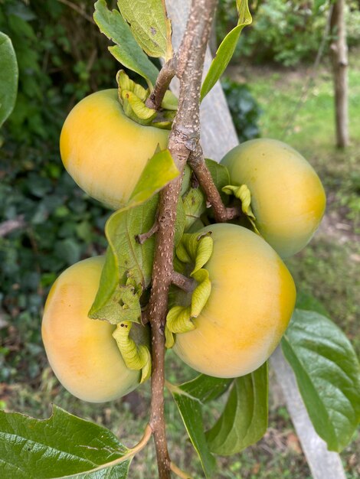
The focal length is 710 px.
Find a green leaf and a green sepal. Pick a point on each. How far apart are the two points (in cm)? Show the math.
Green leaf: pixel (127, 248), depth ≈ 34.1 cm
Green sepal: pixel (132, 350), depth ≈ 36.1 cm
Gap across the image ≈ 5.2 cm
Depth gap = 36.1 - 34.1 = 2.0 cm
Straight-line distance = sqrt(gap across the image^2 + depth gap^2) = sqrt(5.2^2 + 2.0^2) = 5.6 cm
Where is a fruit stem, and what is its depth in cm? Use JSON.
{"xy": [211, 187], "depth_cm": 37.5}
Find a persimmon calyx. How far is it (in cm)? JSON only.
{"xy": [203, 288], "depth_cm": 34.4}
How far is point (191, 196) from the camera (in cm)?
38.1
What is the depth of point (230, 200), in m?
0.418
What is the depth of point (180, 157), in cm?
33.0
